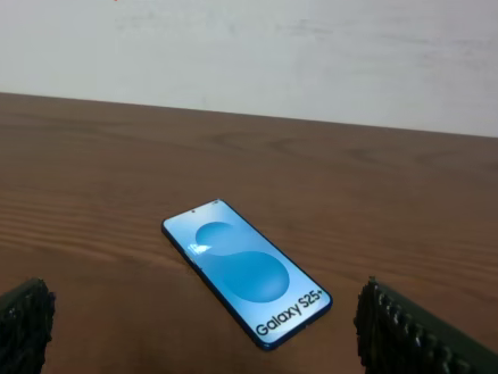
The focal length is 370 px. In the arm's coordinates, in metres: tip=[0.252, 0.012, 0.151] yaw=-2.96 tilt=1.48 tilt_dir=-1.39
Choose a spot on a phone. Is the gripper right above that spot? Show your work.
Phone: pixel (275, 299)
Where the gripper would land: below the picture
Gap right in the picture ≈ 0.062 m
Gap up in the picture ≈ 0.128 m
Picture right, in the arm's axes = (cos(yaw), sin(yaw)) = (cos(-2.96), sin(-2.96)) = (-0.984, -0.181)
Picture up, in the arm's axes = (-sin(yaw), cos(yaw)) = (0.181, -0.984)
Move = gap right × picture right + gap up × picture up = 0.062 × (-0.984, -0.181) + 0.128 × (0.181, -0.984) = (-0.038, -0.137) m
New position = tip + move = (0.252, 0.012) + (-0.038, -0.137) = (0.214, -0.125) m
Length of the move = √((-0.038)² + (-0.137)²) = 0.142 m
Lined up (within 0.02 m)? 0.142 ≥ 0.02, so no
